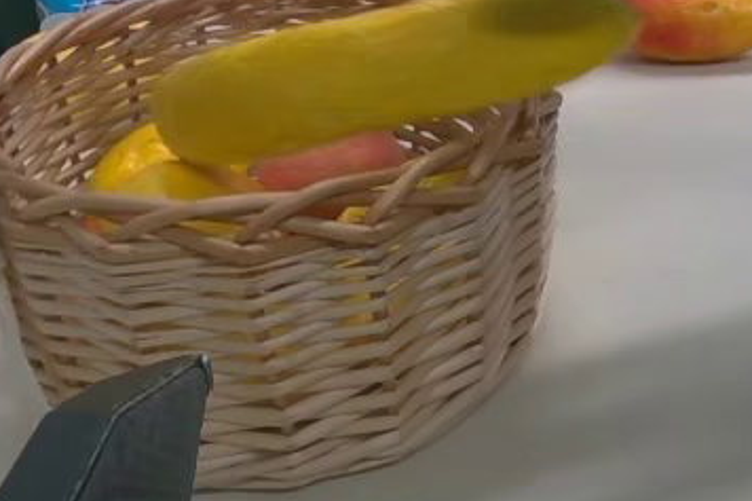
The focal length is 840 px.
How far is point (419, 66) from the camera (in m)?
0.215
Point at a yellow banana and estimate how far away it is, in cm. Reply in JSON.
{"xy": [379, 64], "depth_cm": 21.5}
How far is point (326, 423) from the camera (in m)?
0.240
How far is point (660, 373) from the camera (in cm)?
28.7
